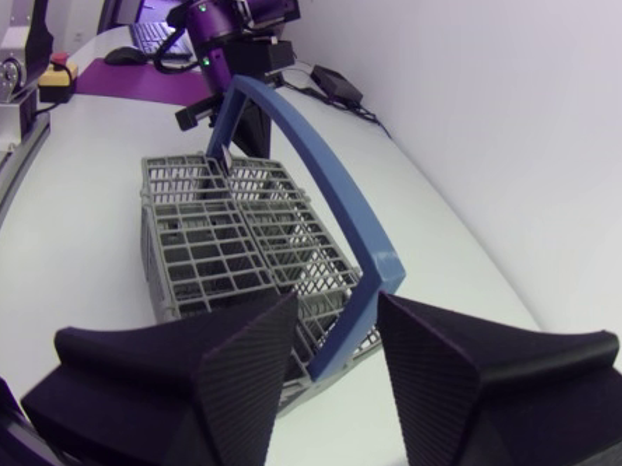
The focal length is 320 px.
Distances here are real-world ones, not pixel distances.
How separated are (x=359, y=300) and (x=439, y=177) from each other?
751mm

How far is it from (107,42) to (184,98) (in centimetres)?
48.1

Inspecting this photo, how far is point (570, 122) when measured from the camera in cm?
46.3

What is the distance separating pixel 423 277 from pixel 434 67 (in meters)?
0.657

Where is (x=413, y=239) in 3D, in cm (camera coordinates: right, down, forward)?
(18.9, 1.4, 56.8)

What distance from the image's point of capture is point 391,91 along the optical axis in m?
0.958

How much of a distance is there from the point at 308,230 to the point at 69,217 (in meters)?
0.291

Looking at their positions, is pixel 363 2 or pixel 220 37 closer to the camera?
pixel 220 37

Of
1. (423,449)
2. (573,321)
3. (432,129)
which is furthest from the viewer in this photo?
(432,129)

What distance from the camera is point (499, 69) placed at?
605 mm

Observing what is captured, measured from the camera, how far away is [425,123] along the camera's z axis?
0.839 m

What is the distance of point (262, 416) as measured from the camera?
0.074 metres

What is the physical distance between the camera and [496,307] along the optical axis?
20.15 inches

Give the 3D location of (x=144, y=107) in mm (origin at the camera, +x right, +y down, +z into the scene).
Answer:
(-335, -242, 536)

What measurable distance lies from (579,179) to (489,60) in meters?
0.384

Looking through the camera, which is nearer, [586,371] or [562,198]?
[586,371]

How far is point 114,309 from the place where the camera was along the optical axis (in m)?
0.260

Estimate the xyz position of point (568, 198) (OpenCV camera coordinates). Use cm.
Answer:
(51.4, -6.4, 48.5)

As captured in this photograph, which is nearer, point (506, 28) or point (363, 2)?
point (506, 28)

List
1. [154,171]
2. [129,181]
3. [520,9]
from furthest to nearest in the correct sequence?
[520,9], [129,181], [154,171]

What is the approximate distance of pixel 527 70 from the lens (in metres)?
0.539

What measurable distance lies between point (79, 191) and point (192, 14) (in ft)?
0.850

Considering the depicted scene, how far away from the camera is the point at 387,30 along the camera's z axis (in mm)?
966
